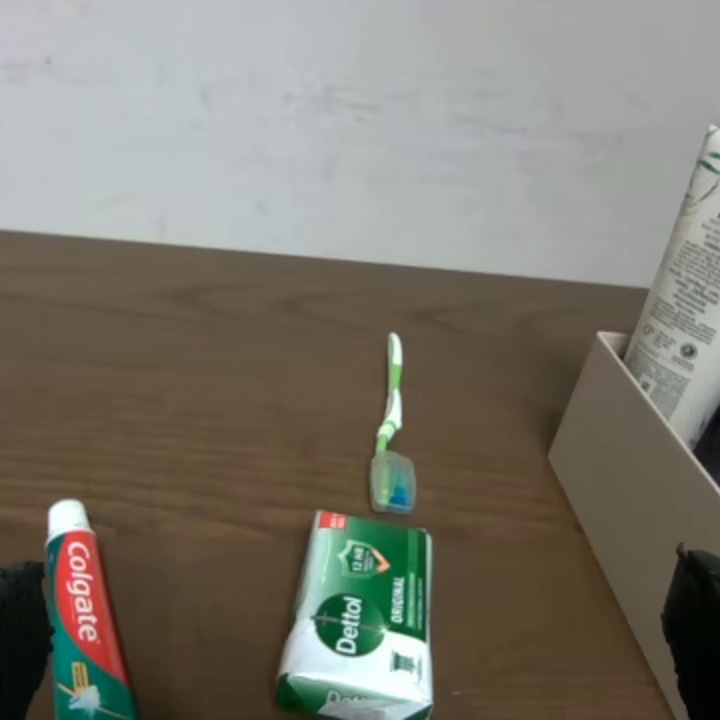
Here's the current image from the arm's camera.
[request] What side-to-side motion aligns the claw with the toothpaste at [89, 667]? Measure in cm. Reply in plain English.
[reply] The lateral shift required before the jaws line up with the toothpaste at [89, 667] is 9.2 cm left.
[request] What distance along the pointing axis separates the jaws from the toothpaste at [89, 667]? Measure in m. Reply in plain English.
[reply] Projected onto the approach axis, the distance from the fingertips to the toothpaste at [89, 667] comes to 0.089 m.
